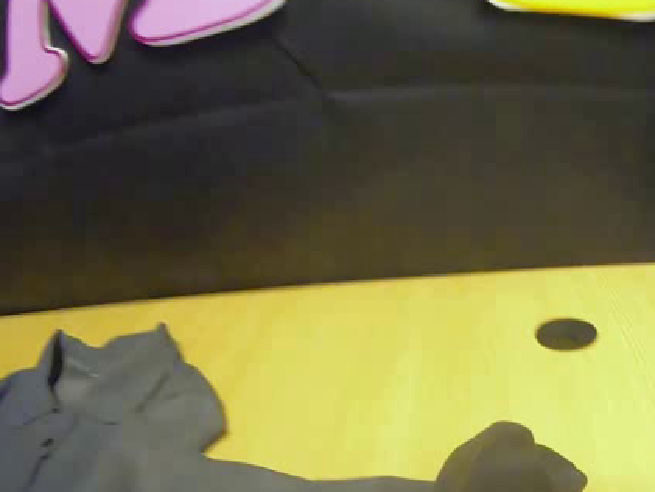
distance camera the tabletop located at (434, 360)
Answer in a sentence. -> That's 378 mm.
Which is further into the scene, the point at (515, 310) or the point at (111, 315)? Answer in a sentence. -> The point at (111, 315), it's more distant.
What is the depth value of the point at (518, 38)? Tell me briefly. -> 348 mm from the camera.
